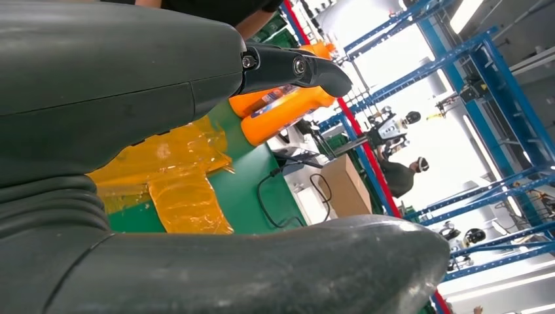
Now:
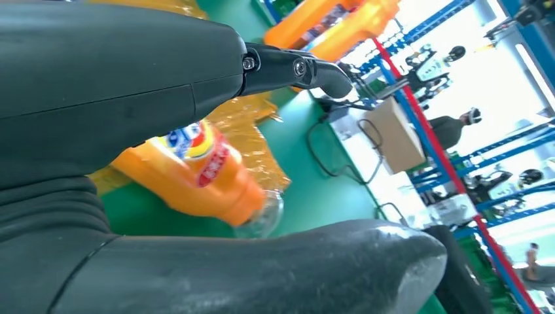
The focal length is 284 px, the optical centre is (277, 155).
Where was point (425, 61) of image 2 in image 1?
[386, 121]
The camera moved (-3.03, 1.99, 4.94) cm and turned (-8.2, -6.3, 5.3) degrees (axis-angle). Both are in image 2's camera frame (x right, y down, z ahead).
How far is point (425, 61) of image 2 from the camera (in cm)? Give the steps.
Match in image 1: (386, 121)
Lens distortion: small
Corrected for the turn = (386, 121) rotated by (8.2, 6.3, -5.3) degrees = (422, 63)
Parallax in x = 422 − 425 = -3 px, too small to triangulate
Depth by eye ≈ 287.1 cm
